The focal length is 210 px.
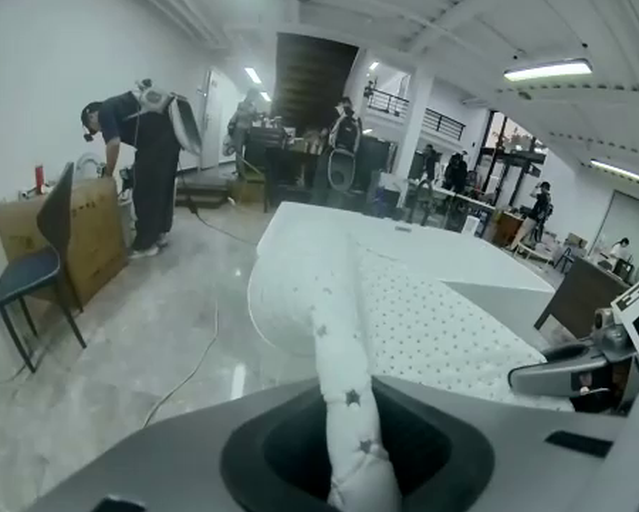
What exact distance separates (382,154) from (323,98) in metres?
1.73

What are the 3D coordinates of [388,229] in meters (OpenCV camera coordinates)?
(0.357, -0.141, 1.076)

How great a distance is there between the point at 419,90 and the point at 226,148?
131.70 inches

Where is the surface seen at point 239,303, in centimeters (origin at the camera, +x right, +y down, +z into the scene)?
(-47.8, 27.5, 122.7)

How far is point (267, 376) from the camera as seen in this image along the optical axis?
2.728 ft

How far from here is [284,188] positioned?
9.983ft

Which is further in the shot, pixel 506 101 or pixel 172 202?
pixel 506 101

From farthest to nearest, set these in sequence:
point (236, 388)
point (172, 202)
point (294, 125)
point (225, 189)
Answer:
point (294, 125) > point (225, 189) > point (172, 202) > point (236, 388)

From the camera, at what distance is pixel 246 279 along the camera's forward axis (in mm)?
1465

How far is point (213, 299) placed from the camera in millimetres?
1226

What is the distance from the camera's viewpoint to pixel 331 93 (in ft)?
11.77

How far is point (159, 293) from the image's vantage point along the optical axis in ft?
3.89

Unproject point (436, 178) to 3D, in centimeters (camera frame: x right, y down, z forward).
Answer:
(219.9, -153.0, 361.3)

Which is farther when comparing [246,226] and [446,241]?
[246,226]

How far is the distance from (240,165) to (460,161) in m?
3.89

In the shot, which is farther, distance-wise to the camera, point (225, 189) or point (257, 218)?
point (225, 189)

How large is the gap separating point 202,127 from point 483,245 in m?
4.91

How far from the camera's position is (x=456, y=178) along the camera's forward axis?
344.4 cm

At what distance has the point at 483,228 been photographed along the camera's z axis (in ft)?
12.54

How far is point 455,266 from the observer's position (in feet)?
2.48

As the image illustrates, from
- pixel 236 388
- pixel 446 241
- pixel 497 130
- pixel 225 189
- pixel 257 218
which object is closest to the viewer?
pixel 236 388

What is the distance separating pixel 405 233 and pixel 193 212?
2651 millimetres

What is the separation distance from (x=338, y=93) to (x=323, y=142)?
1.88 m
